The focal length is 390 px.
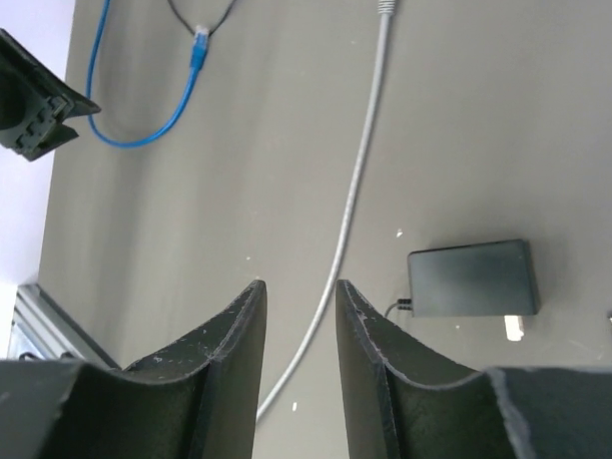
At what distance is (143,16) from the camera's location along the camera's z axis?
1.598 ft

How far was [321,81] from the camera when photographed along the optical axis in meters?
0.34

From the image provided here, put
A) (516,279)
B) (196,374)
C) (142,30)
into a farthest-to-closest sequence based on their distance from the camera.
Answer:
1. (142,30)
2. (516,279)
3. (196,374)

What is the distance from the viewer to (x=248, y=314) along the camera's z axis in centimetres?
10.5

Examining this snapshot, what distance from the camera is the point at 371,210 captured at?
1.015 feet

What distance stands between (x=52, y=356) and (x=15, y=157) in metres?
0.33

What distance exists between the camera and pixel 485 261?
233 mm

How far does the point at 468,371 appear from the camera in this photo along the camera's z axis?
0.228ft

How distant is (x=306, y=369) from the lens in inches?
13.63

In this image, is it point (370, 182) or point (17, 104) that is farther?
point (17, 104)

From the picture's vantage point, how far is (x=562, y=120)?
0.23 metres

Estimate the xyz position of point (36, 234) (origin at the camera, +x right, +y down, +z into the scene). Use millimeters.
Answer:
(-493, 8, 716)

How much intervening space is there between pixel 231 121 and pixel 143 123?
0.513 ft

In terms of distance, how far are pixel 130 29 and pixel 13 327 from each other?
0.59m

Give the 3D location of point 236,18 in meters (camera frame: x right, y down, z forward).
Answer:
(-0.069, -0.211, 0.394)

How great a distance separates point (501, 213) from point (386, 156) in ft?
0.31

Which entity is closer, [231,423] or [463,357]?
[231,423]

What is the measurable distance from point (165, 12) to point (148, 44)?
0.147 ft

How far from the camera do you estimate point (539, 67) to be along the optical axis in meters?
0.24

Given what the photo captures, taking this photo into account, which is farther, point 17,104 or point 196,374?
point 17,104

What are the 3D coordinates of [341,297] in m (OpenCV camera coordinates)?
(0.011, 0.022, 0.125)

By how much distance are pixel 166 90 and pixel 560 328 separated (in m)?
0.45

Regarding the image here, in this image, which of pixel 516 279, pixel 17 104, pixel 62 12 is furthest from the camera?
pixel 62 12
